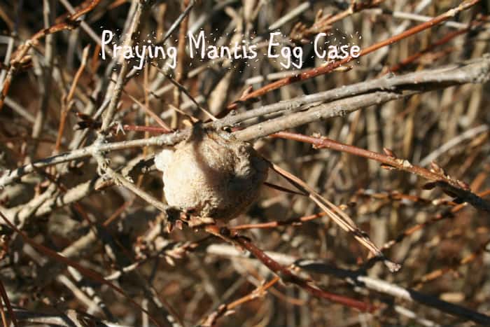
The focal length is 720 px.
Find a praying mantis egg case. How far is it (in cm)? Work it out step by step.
Pixel: (212, 176)
Edge pixels: (156, 166), (265, 178)
Apparent span = sqrt((265 - 156)**2 + (178 - 166)**2) = 110 px
Actual span ~ 3.0 cm
Distance = focal length * actual span / apparent span = 720 * 3.0 / 110 = 19.6 cm
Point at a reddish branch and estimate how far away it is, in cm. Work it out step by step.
Pixel: (299, 280)
Edge pixels: (232, 239), (372, 311)
Apparent span = sqrt((372 - 232)**2 + (311 - 239)**2) = 157 px
Actual span ~ 4.2 cm
Distance = focal length * actual span / apparent span = 720 * 4.2 / 157 = 19.3 cm
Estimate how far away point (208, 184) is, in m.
0.196
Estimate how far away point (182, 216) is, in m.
0.183
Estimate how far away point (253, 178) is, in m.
0.203
